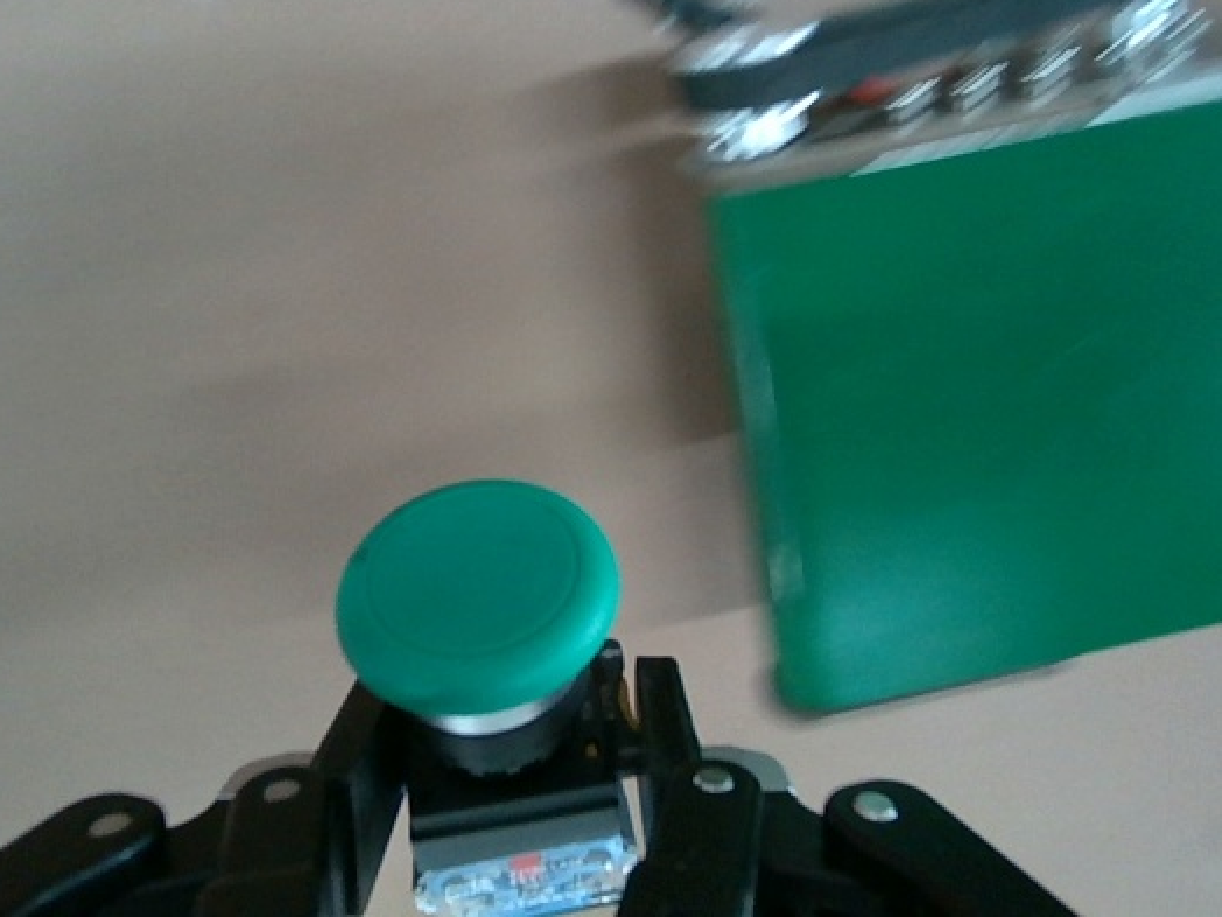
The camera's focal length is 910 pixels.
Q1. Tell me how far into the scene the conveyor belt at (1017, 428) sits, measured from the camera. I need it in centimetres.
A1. 21.0 centimetres

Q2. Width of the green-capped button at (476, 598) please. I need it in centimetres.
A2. 3.9 centimetres

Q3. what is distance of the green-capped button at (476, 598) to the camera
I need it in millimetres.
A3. 122 millimetres

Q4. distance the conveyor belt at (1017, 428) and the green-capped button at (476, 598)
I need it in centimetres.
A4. 14.7 centimetres

